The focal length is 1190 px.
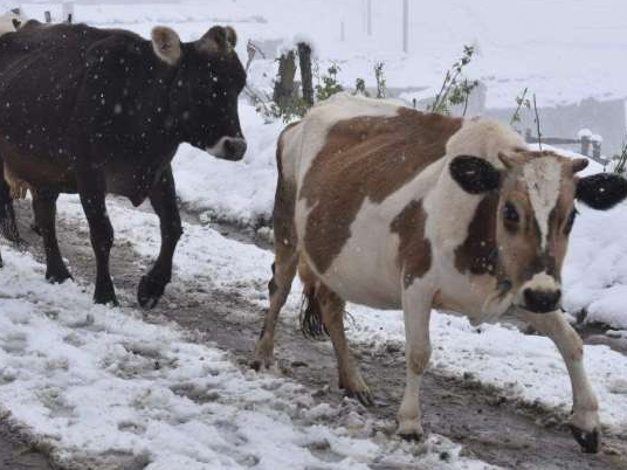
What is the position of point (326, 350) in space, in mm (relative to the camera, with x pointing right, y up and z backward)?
(81, -692, -7149)

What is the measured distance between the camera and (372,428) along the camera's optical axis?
18.4 ft

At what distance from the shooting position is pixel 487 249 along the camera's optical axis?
5329mm

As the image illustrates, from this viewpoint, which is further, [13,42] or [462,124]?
[13,42]

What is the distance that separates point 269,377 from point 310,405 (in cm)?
53

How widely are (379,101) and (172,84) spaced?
5.62 feet

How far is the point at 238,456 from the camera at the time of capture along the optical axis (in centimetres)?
518

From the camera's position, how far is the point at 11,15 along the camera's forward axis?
1194cm

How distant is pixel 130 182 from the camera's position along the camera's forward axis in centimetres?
809

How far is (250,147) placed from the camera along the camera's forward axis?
12.8 m

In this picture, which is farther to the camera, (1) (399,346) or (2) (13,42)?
(2) (13,42)

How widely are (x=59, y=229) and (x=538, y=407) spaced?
5400 mm

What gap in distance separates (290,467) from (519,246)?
136 cm

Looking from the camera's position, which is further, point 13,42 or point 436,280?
point 13,42

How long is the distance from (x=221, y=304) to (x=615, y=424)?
3085 mm

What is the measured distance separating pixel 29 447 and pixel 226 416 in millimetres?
967

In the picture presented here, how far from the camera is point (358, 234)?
5.94 metres

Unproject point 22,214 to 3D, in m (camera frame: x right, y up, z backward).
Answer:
(-2.65, 0.19, -10.77)

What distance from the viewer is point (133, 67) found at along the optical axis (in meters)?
8.07

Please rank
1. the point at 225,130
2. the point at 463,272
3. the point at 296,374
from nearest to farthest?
1. the point at 463,272
2. the point at 296,374
3. the point at 225,130

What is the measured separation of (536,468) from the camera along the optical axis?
17.2 feet

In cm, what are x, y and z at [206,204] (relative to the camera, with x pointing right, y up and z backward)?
(-104, 30, -1148)

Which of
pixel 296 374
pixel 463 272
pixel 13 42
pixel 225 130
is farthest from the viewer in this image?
pixel 13 42
